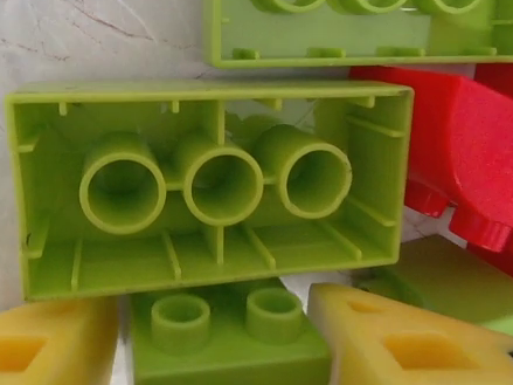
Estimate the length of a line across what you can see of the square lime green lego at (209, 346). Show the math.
True size: about 3.2 cm
Edge pixels: (130, 346), (326, 346)
Apparent size = 326 - 130 = 196 px
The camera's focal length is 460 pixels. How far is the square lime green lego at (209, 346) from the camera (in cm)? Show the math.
Depth = focal length * true size / apparent size = 460 * 3.2 / 196 = 7.5 cm
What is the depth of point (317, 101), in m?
0.091
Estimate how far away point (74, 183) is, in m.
0.080
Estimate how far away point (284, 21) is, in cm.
8.5
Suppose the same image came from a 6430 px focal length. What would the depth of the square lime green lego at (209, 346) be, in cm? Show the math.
Depth = focal length * true size / apparent size = 6430 * 3.2 / 196 = 105.0 cm
